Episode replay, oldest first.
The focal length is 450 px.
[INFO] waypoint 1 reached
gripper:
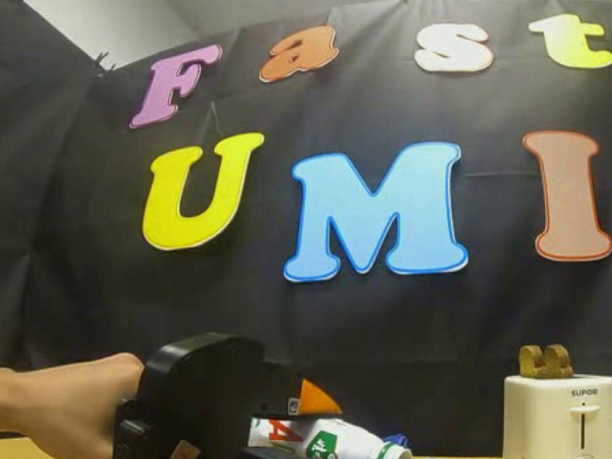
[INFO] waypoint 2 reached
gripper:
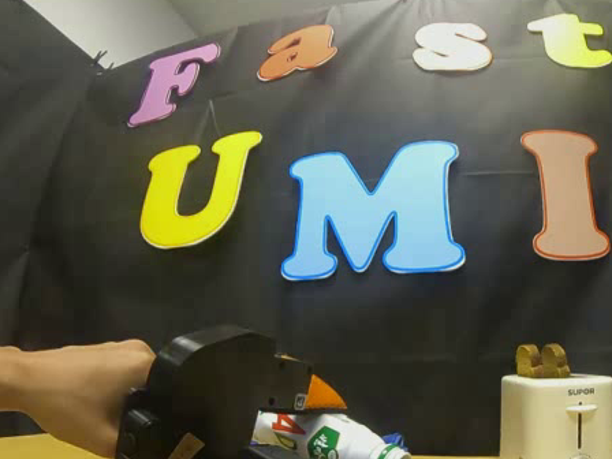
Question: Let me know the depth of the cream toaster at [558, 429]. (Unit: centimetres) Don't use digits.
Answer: Thirty-eight centimetres.

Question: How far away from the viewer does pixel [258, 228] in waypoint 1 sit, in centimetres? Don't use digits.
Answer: Ninety-one centimetres.

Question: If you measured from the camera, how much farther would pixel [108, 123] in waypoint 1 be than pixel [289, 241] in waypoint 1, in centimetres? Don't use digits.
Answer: Thirty-seven centimetres.

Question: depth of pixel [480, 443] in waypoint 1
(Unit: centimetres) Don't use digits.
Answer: Sixty-three centimetres.

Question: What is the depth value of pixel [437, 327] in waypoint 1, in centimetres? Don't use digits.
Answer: Seventy-two centimetres.

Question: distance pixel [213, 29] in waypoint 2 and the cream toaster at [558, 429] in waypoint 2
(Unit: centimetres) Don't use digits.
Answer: One hundred seventy centimetres.

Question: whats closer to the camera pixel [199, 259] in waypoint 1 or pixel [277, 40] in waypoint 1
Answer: Pixel [199, 259] in waypoint 1.

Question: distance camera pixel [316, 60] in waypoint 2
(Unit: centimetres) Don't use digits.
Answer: One hundred fifteen centimetres.

